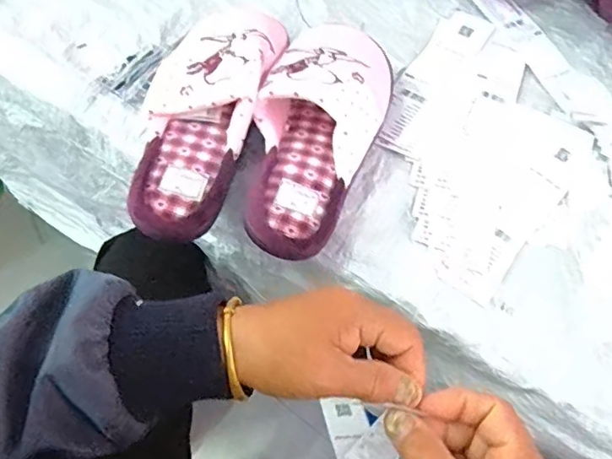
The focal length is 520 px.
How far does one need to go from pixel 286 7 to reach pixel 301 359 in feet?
1.320

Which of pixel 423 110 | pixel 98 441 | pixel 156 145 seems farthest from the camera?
pixel 423 110

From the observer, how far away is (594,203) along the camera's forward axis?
17.96 inches

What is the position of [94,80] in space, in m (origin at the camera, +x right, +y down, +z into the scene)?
(-0.199, -0.140, 0.486)

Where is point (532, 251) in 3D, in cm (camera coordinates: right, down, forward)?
(19.0, 1.8, 43.3)

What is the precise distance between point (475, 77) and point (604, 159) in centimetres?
14.3

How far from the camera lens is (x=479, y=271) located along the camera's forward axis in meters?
0.424

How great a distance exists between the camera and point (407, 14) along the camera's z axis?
0.556 meters

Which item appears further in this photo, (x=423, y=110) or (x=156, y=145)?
(x=423, y=110)

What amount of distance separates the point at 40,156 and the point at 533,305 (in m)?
0.523

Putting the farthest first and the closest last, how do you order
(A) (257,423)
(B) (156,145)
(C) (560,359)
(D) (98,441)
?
1. (A) (257,423)
2. (B) (156,145)
3. (C) (560,359)
4. (D) (98,441)

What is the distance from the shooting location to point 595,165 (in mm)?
476

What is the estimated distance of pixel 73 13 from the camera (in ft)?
1.718

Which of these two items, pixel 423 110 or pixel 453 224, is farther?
pixel 423 110

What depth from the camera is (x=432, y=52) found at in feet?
1.733

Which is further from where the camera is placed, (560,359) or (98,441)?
(560,359)

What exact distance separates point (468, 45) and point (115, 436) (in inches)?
18.78

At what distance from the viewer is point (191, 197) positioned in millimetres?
413

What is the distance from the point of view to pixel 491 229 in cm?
44.0

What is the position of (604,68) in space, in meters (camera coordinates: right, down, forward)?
(0.310, -0.167, 0.536)

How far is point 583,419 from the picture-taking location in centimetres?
38.9

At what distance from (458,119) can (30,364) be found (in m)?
0.404

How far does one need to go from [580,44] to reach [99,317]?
0.542 meters
